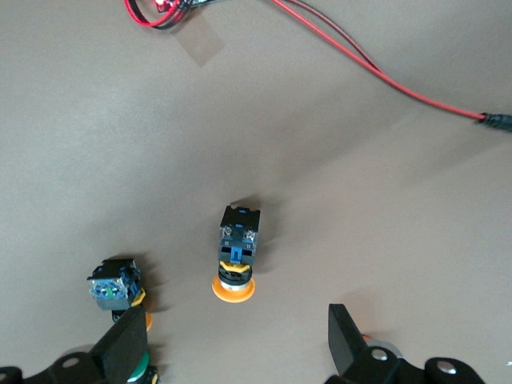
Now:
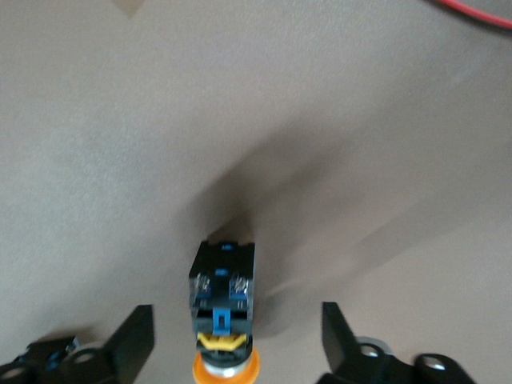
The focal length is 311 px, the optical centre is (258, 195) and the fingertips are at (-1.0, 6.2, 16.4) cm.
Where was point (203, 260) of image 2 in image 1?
[228, 217]
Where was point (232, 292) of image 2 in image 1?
[244, 238]
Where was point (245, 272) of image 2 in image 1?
[253, 227]
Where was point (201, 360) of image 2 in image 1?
[218, 278]
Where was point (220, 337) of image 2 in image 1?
[234, 264]
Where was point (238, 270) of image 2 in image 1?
[249, 226]
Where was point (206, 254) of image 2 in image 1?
[230, 214]
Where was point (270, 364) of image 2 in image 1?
[260, 291]
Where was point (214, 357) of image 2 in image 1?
[228, 277]
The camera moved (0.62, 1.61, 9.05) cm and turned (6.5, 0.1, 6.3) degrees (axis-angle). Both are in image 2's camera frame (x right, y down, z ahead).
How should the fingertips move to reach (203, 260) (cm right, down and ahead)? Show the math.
In image 1: (228, 217)
Lens distortion: small
Corrected for the turn = (228, 217) rotated by (-6.5, -0.1, -6.3) degrees = (232, 256)
Disparity in x = 232 - 203 = 29 px
Pixels from centre = 232 - 258 = -26 px
Depth = (focal length * move right - pixels from centre * move ahead) / disparity = (311 * 0.62 - (-26) * 9.05) / 29 = (192.82 - (-235.3)) / 29 = 428.12 / 29 = 14.8 cm
Right of the camera = (x - centre x) * depth / focal length = (203 - 258) * 14.8 / 311 = -2.6 cm
Down from the camera = (y - centre y) * depth / focal length = (260 - 195) * 14.8 / 311 = 3.1 cm
Offset = (right, down, depth) - fingertips = (-2.6, 3.1, 14.8) - (-1.0, 6.2, 16.4) = (-1.6, -3.1, -1.6) cm
Would the fingertips close on that exact spot? no
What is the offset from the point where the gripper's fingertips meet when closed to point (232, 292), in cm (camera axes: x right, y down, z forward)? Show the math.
In image 1: (244, 238)
Lens distortion: small
Corrected for the turn = (244, 238) rotated by (-6.5, -0.1, -6.3) degrees = (250, 276)
Disparity in x = 250 - 232 = 18 px
Pixels from centre = 250 - 258 = -8 px
Depth = (focal length * move right - pixels from centre * move ahead) / disparity = (311 * 0.62 - (-8) * 9.05) / 18 = (192.82 - (-72.4)) / 18 = 265.22 / 18 = 14.7 cm
Right of the camera = (x - centre x) * depth / focal length = (232 - 258) * 14.7 / 311 = -1.2 cm
Down from the camera = (y - centre y) * depth / focal length = (292 - 195) * 14.7 / 311 = 4.6 cm
Offset = (right, down, depth) - fingertips = (-1.2, 4.6, 14.7) - (-1.0, 6.2, 16.4) = (-0.2, -1.6, -1.7) cm
Would the fingertips close on that exact spot? maybe
